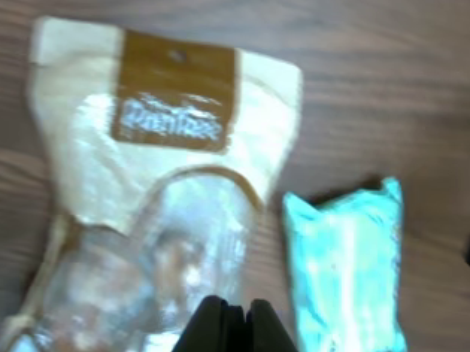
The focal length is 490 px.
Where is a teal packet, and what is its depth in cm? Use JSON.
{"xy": [342, 231], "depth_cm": 29.0}
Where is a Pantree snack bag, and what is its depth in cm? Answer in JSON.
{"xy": [169, 114], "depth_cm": 26.3}
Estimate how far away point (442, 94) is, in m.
0.33
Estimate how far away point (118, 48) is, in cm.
26.5
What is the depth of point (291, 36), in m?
0.30
